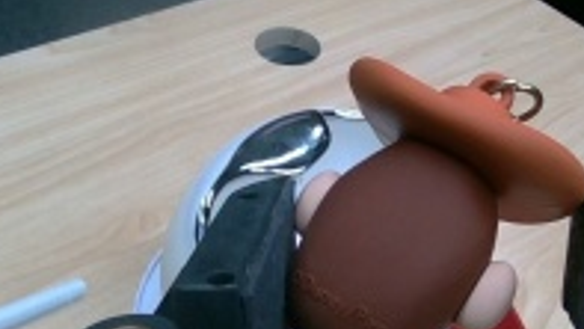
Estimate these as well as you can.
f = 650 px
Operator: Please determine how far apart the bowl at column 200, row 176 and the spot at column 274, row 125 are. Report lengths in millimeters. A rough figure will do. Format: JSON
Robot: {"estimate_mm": 34}
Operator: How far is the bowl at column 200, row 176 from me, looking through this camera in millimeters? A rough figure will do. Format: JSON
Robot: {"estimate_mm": 249}
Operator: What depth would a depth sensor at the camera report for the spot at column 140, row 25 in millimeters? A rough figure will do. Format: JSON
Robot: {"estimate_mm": 494}
